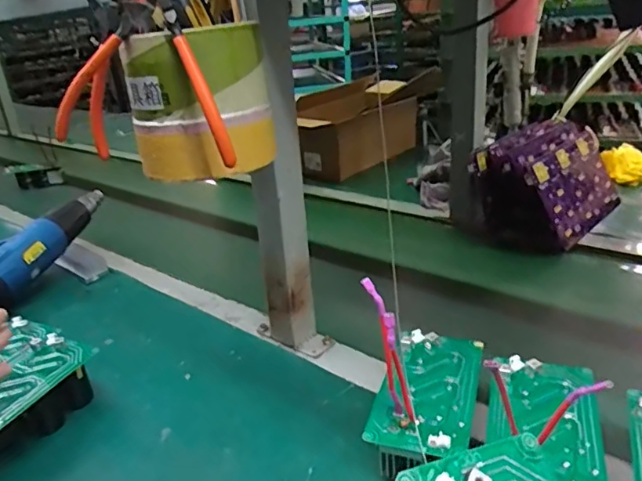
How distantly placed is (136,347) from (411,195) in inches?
27.96

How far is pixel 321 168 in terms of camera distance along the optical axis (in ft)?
4.08

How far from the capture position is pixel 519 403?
460mm

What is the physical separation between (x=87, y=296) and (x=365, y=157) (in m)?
0.71

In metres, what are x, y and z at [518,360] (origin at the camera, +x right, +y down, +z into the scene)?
(0.177, 0.108, 0.499)

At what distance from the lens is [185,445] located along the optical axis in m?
0.52

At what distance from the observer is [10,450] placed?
0.51 m

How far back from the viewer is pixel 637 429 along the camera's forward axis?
0.43 metres

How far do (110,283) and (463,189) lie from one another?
59.2 centimetres

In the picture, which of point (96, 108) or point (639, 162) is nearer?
point (96, 108)

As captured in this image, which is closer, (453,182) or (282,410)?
(282,410)

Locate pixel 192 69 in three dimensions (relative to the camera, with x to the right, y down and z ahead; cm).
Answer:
(-9.6, -12.7, 39.7)

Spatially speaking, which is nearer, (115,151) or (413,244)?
(413,244)

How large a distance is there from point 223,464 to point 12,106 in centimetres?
247.6

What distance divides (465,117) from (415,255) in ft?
0.83

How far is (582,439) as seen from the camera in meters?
0.42

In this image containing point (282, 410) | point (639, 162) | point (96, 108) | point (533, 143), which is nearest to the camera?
point (96, 108)

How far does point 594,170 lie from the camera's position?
0.94m

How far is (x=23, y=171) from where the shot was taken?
1321mm

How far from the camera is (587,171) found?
36.01 inches

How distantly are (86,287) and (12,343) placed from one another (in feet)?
0.77

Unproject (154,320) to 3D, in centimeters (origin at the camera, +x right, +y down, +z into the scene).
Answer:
(-22.4, 10.8, 71.4)

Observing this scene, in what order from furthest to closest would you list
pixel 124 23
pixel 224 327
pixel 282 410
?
1. pixel 224 327
2. pixel 282 410
3. pixel 124 23
